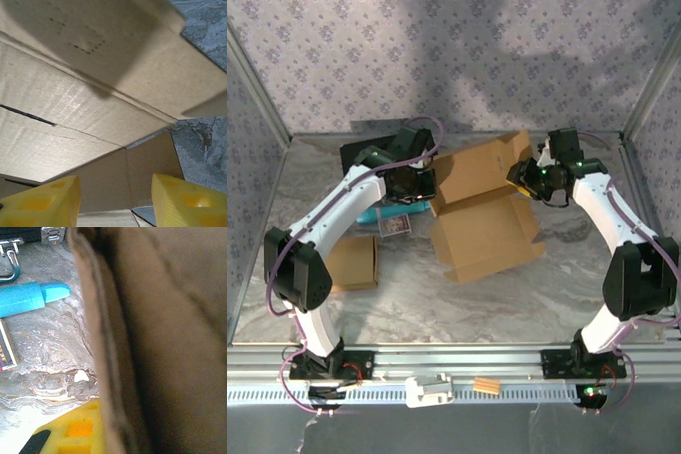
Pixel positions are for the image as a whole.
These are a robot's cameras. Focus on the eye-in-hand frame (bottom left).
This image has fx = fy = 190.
Can you see whether pixel (74, 270) or pixel (82, 423) is farther from the camera?
[a] pixel (82, 423) [b] pixel (74, 270)
=> b
How far does the camera sit from pixel (4, 372)?
[a] 13 cm [b] 23 cm
=> b
Measure pixel (30, 405) to pixel (17, 261), straight line.
[a] 18 cm [b] 36 cm
=> a
How far apart, point to point, are pixel (82, 423) and pixel (74, 270)?
[a] 62 cm [b] 14 cm [c] 23 cm [d] 38 cm
=> c
Which one's nearer, pixel (17, 261) or pixel (30, 405)?
[a] pixel (30, 405) [b] pixel (17, 261)
=> b
